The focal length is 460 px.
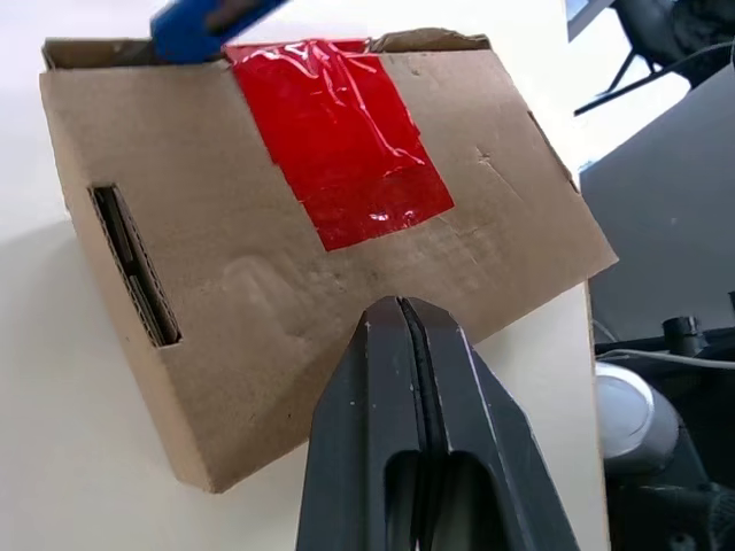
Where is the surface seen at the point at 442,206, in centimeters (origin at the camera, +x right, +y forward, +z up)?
(2.1, 12.7, 2.0)

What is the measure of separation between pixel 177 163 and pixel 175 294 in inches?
1.21

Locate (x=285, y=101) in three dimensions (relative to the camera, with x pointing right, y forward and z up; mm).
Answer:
(-21, 116, 45)

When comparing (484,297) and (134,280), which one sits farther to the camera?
(484,297)

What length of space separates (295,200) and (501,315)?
62 mm

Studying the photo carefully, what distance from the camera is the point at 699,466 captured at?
30.9 cm

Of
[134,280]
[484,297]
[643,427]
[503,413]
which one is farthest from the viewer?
[643,427]

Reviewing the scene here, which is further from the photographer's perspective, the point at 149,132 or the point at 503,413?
the point at 149,132

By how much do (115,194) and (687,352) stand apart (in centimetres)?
43.8

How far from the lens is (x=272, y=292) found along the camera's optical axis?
0.097 meters

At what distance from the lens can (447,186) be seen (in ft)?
0.427

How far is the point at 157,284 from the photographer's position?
0.089m

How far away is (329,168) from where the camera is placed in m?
0.115

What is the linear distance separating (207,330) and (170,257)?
0.017 meters

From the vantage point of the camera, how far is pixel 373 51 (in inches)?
5.38

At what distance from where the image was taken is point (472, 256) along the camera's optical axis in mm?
125

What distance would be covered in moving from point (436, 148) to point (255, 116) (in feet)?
0.173

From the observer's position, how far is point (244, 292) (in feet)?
0.312

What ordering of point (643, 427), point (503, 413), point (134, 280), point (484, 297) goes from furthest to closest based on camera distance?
point (643, 427) → point (484, 297) → point (134, 280) → point (503, 413)

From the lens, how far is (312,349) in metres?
0.096

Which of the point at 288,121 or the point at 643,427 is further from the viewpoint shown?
the point at 643,427

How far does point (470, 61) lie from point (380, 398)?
0.131m

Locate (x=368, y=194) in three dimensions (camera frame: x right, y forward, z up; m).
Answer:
(0.000, 0.117, 0.021)
